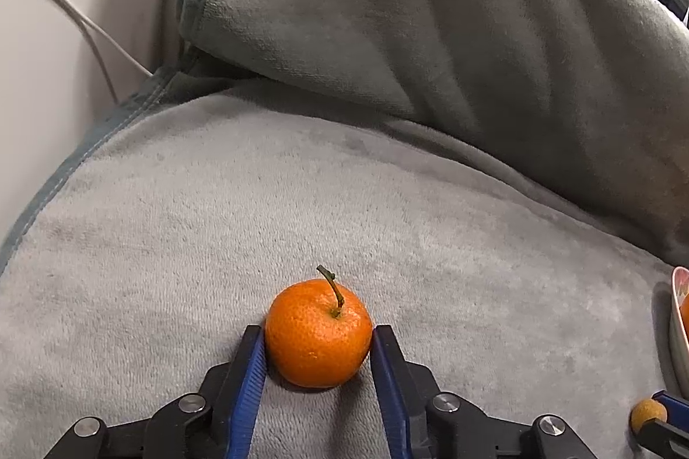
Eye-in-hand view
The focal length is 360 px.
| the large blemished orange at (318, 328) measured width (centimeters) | 3.5 |
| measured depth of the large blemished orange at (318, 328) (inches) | 4.2 |
